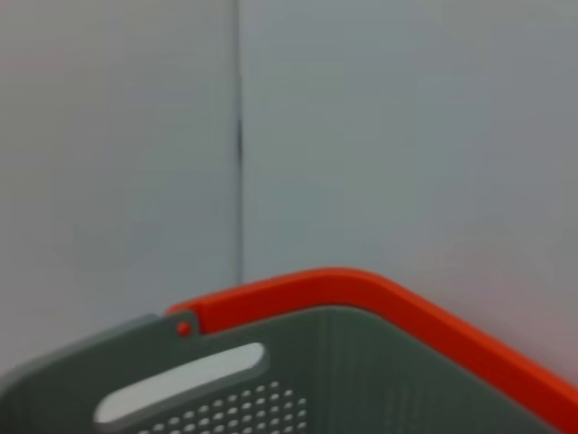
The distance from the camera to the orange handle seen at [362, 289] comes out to 17.7 in.
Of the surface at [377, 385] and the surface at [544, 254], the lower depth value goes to the surface at [544, 254].
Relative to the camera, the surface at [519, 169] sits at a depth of 15.5 in.
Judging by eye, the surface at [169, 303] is 26.9 in from the camera.
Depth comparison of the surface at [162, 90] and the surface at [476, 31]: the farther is the surface at [162, 90].
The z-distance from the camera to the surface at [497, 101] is 15.6 in.
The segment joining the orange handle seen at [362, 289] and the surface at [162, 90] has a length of 10.2 in.
